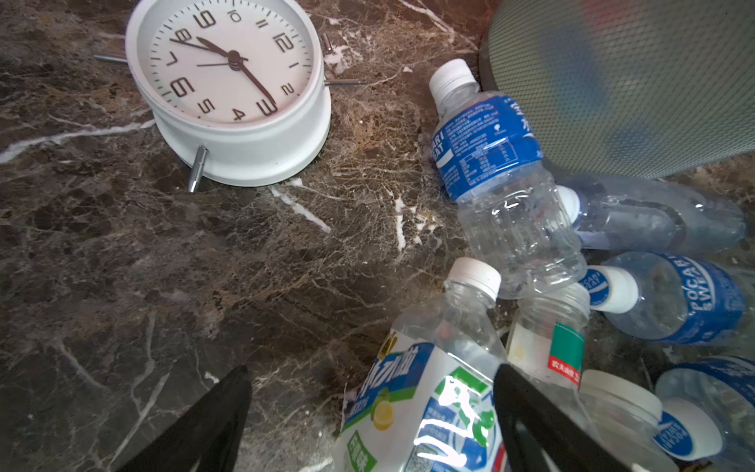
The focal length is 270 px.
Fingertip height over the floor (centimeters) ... 8.6
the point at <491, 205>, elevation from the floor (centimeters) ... 5.0
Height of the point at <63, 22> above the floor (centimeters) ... 0.0
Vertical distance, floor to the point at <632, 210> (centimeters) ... 5.0
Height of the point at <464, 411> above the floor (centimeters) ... 7.0
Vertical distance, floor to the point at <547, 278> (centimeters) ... 4.9
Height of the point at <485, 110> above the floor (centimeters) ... 6.1
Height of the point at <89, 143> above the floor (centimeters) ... 0.0
